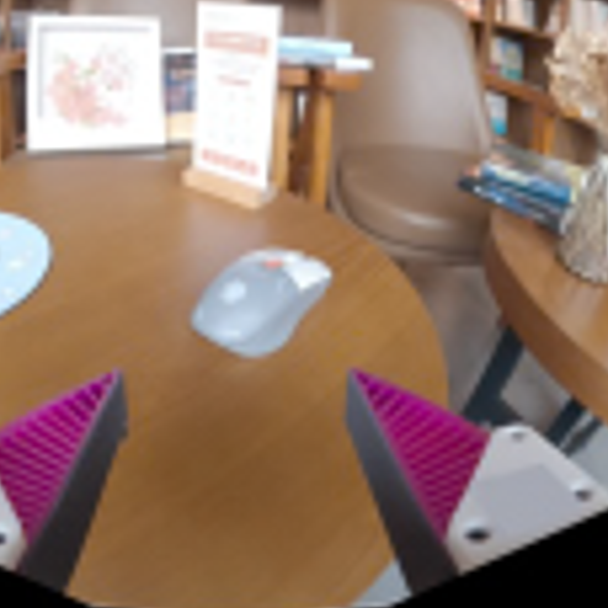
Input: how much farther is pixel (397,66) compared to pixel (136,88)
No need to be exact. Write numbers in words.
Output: Twenty-one centimetres
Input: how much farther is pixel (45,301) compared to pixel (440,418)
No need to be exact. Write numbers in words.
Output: Twenty centimetres
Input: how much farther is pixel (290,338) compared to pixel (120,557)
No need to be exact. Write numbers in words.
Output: Fifteen centimetres
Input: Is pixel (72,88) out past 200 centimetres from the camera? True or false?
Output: False
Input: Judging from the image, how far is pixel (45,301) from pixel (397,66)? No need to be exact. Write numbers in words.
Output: One hundred four centimetres
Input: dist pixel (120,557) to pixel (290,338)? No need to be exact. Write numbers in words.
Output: Twenty centimetres
